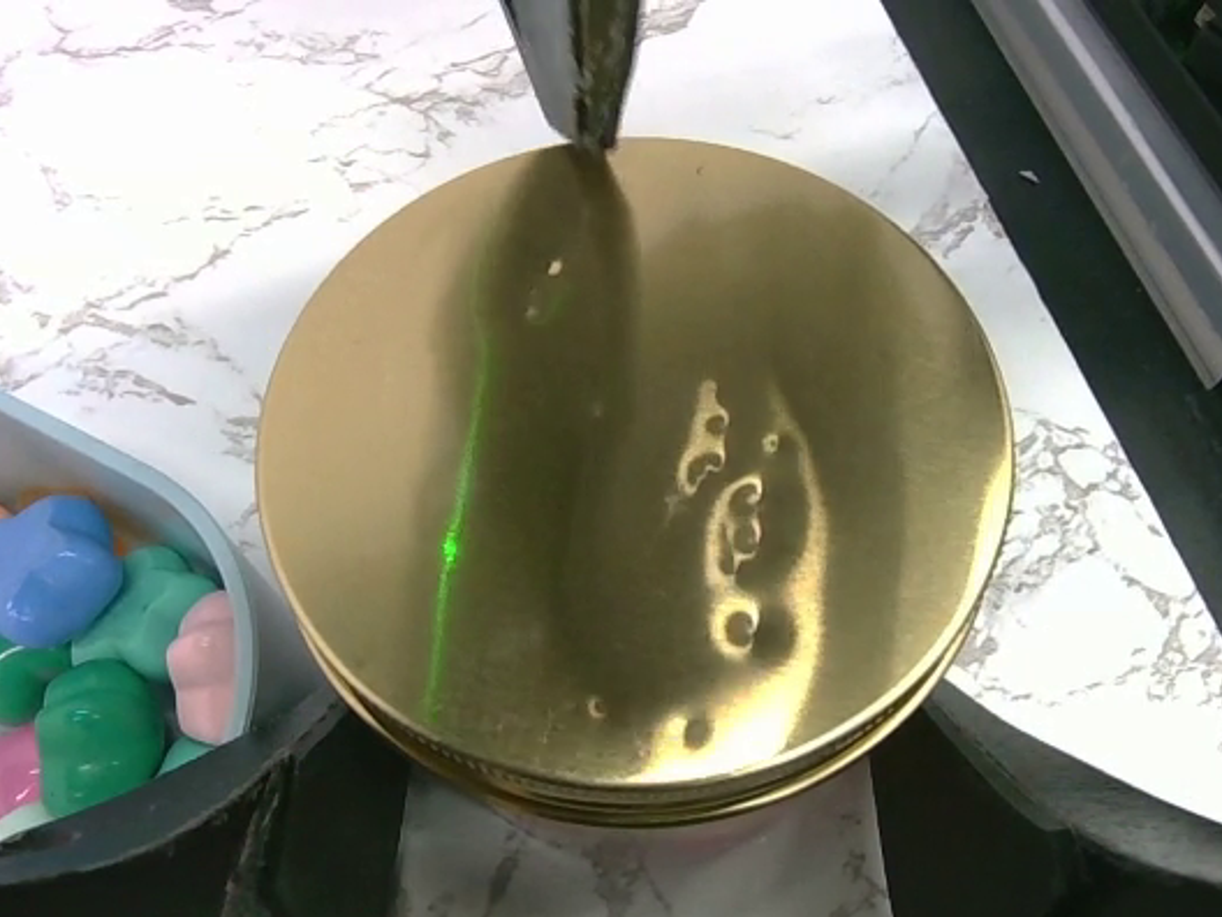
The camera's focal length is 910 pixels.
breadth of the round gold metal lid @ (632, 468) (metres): 0.081
